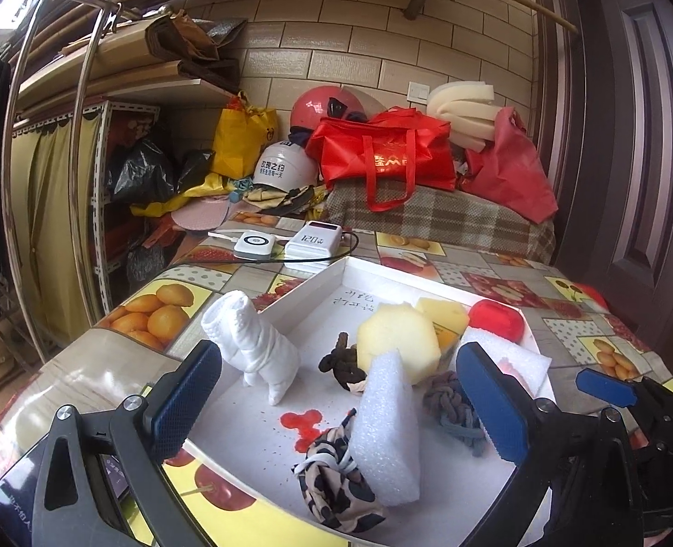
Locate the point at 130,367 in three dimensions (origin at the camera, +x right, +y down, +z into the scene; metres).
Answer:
(-0.169, 0.078, 0.178)

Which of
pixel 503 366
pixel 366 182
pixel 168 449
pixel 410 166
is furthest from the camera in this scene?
pixel 366 182

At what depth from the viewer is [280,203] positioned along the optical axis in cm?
77.8

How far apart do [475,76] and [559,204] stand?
2.008ft

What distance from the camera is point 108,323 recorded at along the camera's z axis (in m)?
0.21

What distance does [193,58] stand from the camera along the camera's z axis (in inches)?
23.34

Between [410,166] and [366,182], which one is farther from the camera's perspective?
[366,182]

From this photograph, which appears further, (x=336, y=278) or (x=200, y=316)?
(x=336, y=278)

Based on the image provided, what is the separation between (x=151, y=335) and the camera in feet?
0.71

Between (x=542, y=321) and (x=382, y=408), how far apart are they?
0.39 metres

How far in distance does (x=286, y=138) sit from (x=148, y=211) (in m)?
0.58

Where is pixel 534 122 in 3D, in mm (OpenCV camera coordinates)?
(814, -618, 828)

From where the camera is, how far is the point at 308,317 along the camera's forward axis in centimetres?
29.7

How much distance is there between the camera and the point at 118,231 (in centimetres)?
79.5

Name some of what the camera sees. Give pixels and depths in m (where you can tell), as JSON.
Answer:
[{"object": "leopard-print knotted cloth", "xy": [338, 487], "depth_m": 0.106}, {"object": "pale yellow sponge", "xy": [400, 339], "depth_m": 0.198}, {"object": "grey braided knot", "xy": [448, 399], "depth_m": 0.171}, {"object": "dark brown knotted rope", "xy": [342, 362]}, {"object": "rolled white cloth", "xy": [255, 344], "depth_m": 0.161}, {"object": "white foam block", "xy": [388, 431], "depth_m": 0.104}]

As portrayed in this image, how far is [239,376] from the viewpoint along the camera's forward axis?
20.0 centimetres

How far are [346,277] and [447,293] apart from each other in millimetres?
133

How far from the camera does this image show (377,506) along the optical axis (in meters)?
0.10
